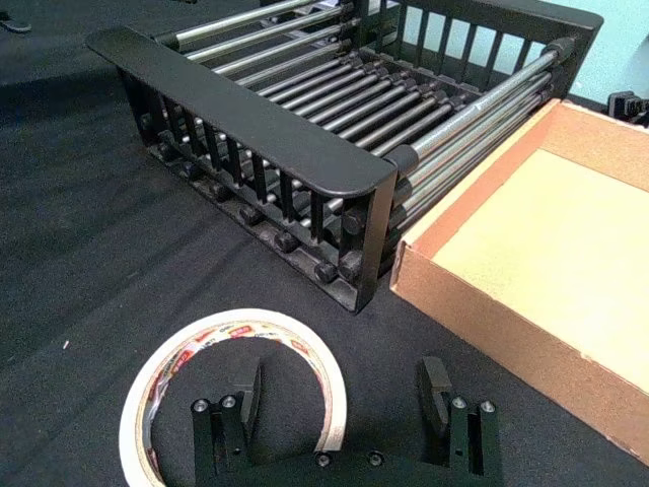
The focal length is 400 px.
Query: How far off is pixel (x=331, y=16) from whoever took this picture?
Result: 35.6 cm.
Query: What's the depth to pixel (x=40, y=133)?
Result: 32.2 cm.
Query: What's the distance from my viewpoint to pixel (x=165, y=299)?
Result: 21.2 cm.
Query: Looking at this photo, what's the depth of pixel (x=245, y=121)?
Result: 17.1 cm.
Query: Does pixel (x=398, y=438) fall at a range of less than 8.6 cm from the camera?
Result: No.
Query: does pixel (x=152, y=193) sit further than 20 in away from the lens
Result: No.
